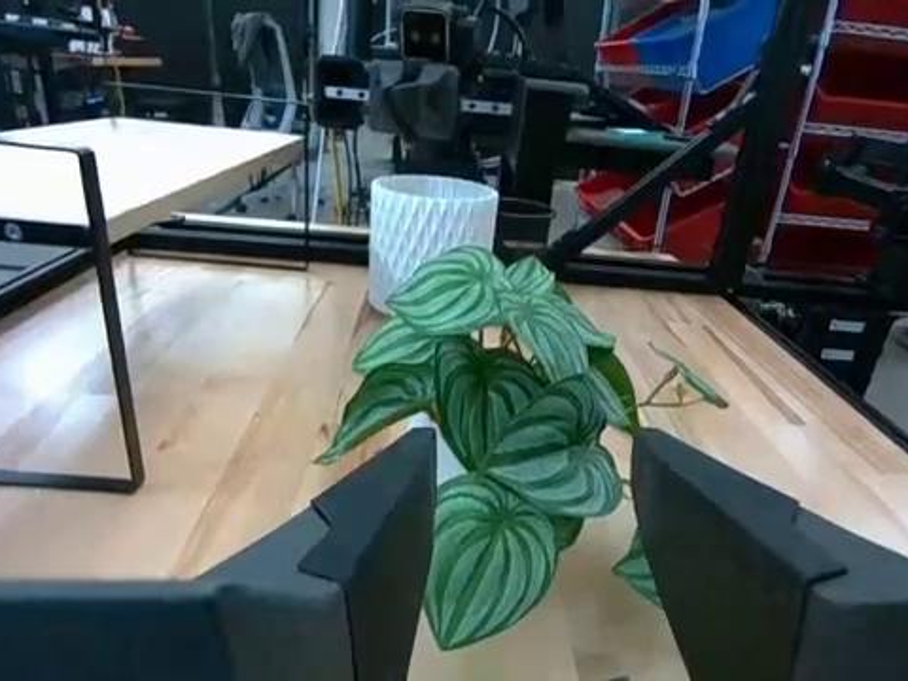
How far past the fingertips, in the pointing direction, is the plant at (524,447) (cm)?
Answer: The plant at (524,447) is 12.5 cm ahead.
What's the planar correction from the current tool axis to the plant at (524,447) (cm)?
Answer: Move the gripper 0.8 cm right and 6.8 cm down.
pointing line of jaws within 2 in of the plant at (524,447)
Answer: no
